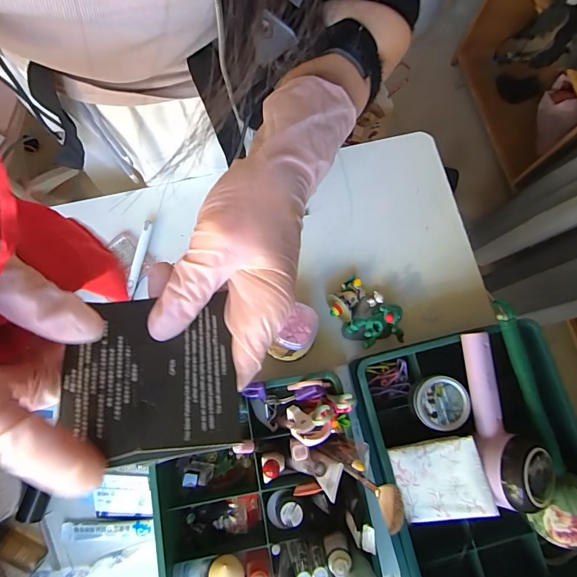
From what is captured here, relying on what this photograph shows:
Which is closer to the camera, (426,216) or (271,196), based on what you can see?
(271,196)

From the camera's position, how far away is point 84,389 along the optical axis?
0.173m

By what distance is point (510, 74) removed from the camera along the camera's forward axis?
1336 mm

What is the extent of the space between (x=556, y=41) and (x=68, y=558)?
1.456m

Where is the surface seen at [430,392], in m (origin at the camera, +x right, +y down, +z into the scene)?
(0.163, 0.120, 0.437)

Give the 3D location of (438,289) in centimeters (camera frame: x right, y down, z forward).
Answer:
(22.3, 0.1, 56.5)

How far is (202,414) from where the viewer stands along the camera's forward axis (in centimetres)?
17.0

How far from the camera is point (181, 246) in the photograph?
569 millimetres

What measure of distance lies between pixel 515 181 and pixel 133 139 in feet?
4.183

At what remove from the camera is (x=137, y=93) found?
1.219 feet

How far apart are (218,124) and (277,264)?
1.036ft

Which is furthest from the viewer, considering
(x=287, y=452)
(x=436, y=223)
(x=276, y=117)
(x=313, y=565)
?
(x=436, y=223)

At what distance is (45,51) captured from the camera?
289 mm

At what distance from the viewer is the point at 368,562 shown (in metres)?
0.408

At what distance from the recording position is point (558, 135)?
115.6 centimetres

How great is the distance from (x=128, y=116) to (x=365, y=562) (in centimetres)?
53.7

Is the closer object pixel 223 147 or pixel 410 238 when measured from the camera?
pixel 223 147

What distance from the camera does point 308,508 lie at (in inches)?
18.13

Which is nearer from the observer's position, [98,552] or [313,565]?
[313,565]

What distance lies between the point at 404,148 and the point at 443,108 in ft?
3.264

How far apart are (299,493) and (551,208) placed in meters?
0.890

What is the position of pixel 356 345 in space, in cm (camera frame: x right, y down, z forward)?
(9.6, 8.1, 53.7)

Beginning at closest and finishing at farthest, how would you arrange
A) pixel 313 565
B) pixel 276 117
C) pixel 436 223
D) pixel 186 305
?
pixel 186 305 → pixel 276 117 → pixel 313 565 → pixel 436 223
